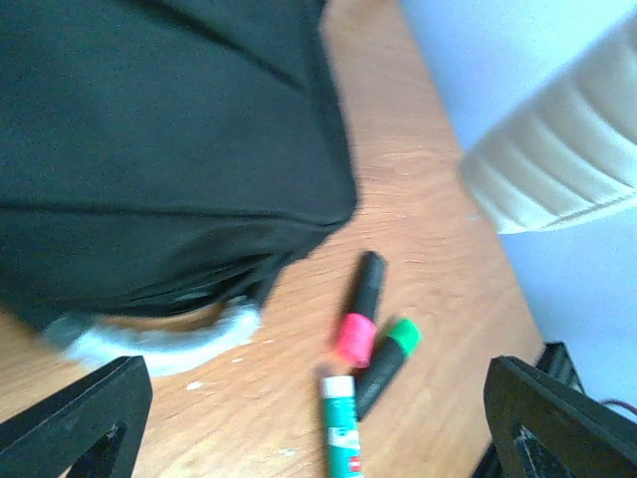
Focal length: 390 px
offset from gripper axis to the bag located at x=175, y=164	left: 6.3 cm / up: 3.0 cm
offset from gripper axis to the green-and-white glue stick	right: 1.7 cm / down: 14.9 cm
sideways offset of the pink marker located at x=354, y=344 from fingertips	right: 2.8 cm
the pink marker depth along approach from the jaw tips	15.6 cm
